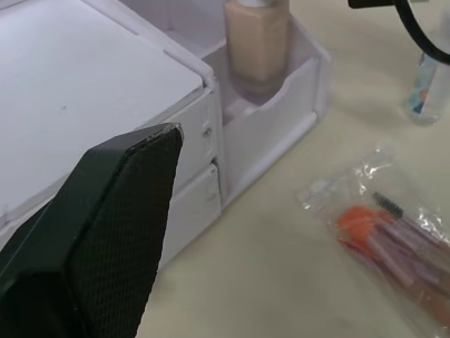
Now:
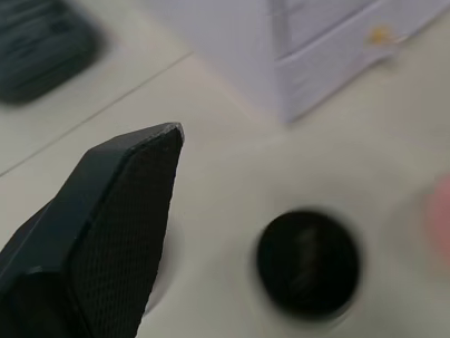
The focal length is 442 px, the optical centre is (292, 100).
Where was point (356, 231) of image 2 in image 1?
out of view
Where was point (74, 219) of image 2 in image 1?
on the gripper
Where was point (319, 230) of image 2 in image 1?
out of view
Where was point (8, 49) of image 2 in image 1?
out of view
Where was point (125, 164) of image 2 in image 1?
on the gripper
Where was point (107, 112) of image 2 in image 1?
out of view
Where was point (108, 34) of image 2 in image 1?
out of view
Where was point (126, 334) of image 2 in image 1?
on the gripper
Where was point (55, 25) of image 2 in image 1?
out of view
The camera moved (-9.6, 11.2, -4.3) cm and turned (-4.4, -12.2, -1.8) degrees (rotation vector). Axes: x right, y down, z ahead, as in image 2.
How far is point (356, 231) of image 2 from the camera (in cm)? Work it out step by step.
In image 1: out of view, so can't triangulate
Depth ~ 24.5 cm
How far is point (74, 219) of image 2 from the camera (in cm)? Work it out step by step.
In image 1: it moves with the camera, so can't triangulate
Depth ~ 6.1 cm
